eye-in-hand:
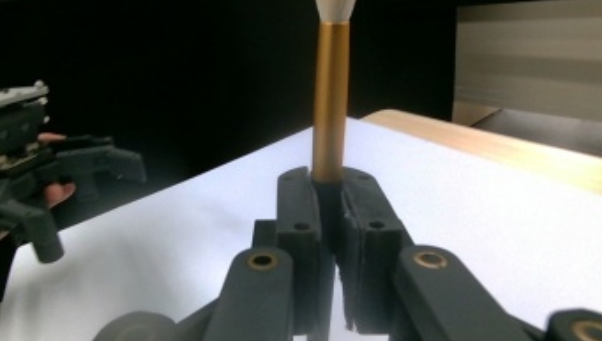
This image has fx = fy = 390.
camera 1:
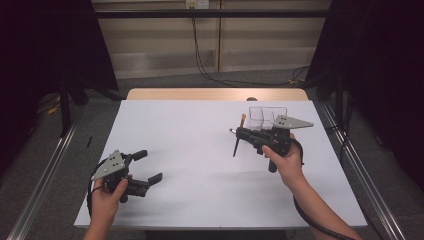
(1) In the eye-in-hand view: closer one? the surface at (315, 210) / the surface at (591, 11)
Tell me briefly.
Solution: Pretty sure it's the surface at (315, 210).
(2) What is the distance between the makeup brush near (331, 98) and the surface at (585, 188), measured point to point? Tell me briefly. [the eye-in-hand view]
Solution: My estimate is 0.391 metres.
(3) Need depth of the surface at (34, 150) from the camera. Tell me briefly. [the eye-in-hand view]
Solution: 0.322 metres from the camera.
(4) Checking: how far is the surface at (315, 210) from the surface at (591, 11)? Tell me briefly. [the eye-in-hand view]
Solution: Roughly 1.516 metres in a straight line.
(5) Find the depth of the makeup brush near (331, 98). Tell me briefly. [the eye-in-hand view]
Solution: It's about 0.092 metres away.
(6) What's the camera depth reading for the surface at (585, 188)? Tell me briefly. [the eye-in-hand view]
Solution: Maybe 0.376 metres.
